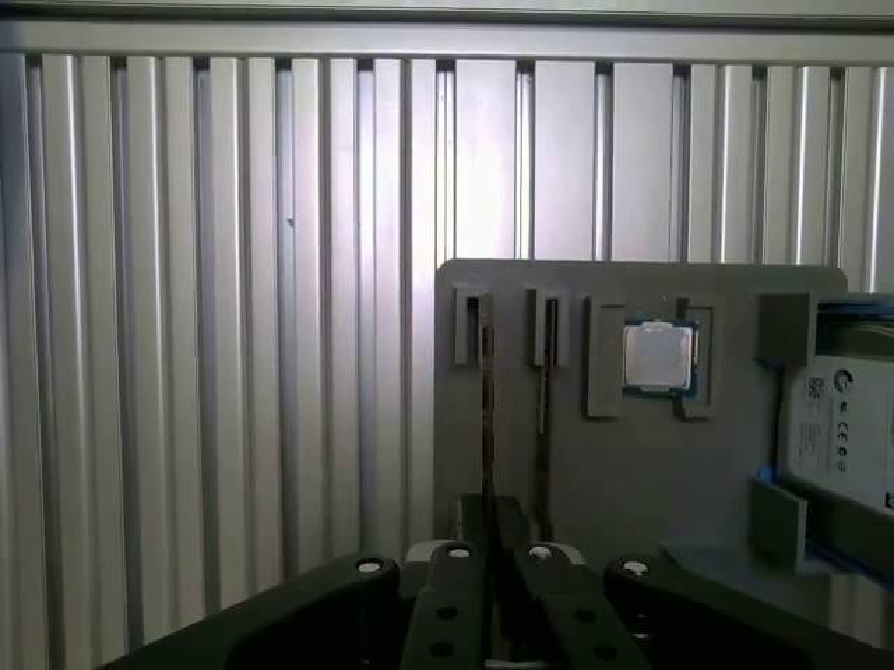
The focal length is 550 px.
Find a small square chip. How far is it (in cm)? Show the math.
Pixel: (660, 348)
Edge pixels: (659, 395), (661, 320)
Size in pixels = sqrt((661 - 659)^2 + (395 - 320)^2) = 75 px
Actual size: about 3.7 cm
Distance = focal length * actual size / size in pixels = 550 * 3.7 / 75 = 27.1 cm
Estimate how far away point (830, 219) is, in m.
0.279
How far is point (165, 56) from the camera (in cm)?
26.6
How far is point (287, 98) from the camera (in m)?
0.270
